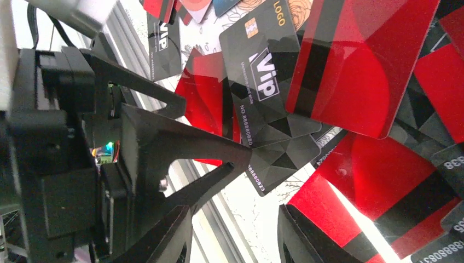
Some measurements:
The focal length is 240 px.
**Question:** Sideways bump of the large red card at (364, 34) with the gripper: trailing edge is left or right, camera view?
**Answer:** left

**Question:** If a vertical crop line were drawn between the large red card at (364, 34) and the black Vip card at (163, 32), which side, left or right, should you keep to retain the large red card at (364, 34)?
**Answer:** right

